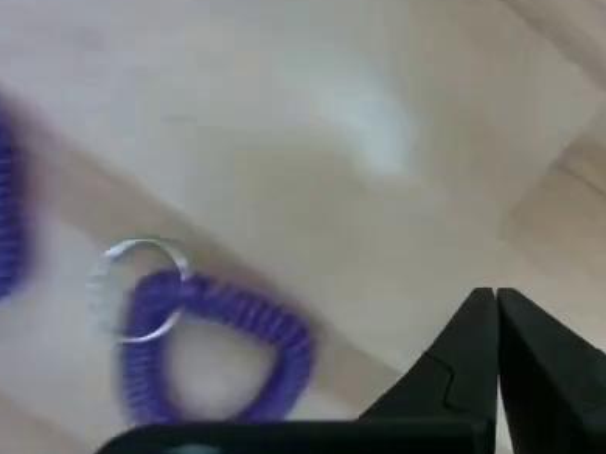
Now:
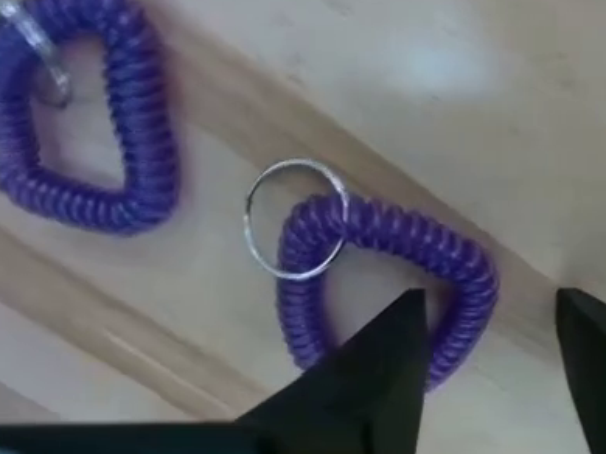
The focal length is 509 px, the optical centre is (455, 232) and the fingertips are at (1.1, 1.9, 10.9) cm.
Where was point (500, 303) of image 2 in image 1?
[318, 366]
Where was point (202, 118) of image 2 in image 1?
[57, 207]
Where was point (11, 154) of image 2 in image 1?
out of view
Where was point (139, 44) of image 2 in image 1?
out of view
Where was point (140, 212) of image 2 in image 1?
out of view
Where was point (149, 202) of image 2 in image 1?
out of view
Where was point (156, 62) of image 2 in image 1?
[14, 161]
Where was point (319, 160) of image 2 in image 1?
[164, 241]
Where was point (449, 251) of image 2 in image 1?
[273, 322]
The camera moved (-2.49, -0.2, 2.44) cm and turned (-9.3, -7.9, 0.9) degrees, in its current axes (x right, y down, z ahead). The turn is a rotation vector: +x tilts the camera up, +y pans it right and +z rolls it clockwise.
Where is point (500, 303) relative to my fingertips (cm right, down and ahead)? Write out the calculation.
Same point in image 1: (318, 366)
Lens distortion: small
Without the rotation = (318, 366) rotated by (9.3, 7.9, -0.9) degrees = (395, 280)
Disparity in x = 395 − 500 = -105 px
Pixels from centre = 395 − 455 = -60 px
Depth = (focal length × move right − pixels from centre × move ahead) / disparity = (509 × (-2.49) − (-60) × 2.44) / (-105) = (-1267.41 − (-146.4)) / (-105) = -1121.01 / (-105) = 10.7 cm
Right of the camera = (x − centre x) × depth / focal length = (500 − 455) × 10.7 / 509 = 0.9 cm
Down from the camera = (y − centre y) × depth / focal length = (303 − 232) × 10.7 / 509 = 1.5 cm
From the fingertips = (right, down, depth) − fingertips = (0.9, 1.5, 10.7) − (1.1, 1.9, 10.9) = (-0.2, -0.4, -0.2) cm
Is that point where the fingertips would close? yes
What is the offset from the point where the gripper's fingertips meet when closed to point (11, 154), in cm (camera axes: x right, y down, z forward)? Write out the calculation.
Same point in image 1: out of view, so can't triangulate
Estimated depth ≈ 10.4 cm
Right of the camera = (x − centre x) × depth / focal length = (11 − 455) × 10.4 / 509 = -9.1 cm
Down from the camera = (y − centre y) × depth / focal length = (154 − 232) × 10.4 / 509 = -1.6 cm
From the fingertips = (right, down, depth) − fingertips = (-9.1, -1.6, 10.4) − (1.1, 1.9, 10.9) = (-10.2, -3.5, -0.5) cm
Is that point where the fingertips would close? no
